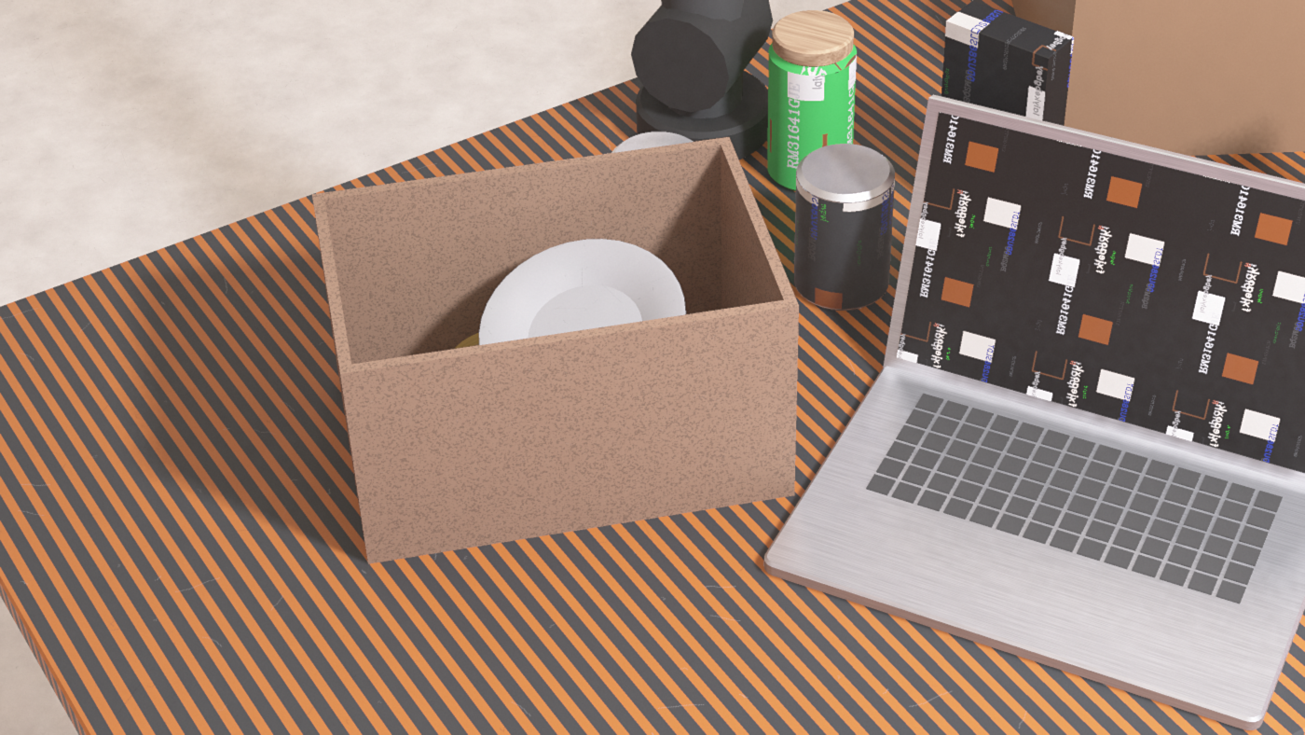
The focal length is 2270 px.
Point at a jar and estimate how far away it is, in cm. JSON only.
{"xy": [808, 90], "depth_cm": 179.8}
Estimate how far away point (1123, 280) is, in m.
1.580
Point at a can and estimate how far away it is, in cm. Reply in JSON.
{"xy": [844, 226], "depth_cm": 169.4}
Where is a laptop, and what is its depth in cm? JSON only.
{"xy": [1082, 416], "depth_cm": 162.7}
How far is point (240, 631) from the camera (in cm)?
150.6
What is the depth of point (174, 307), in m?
1.774
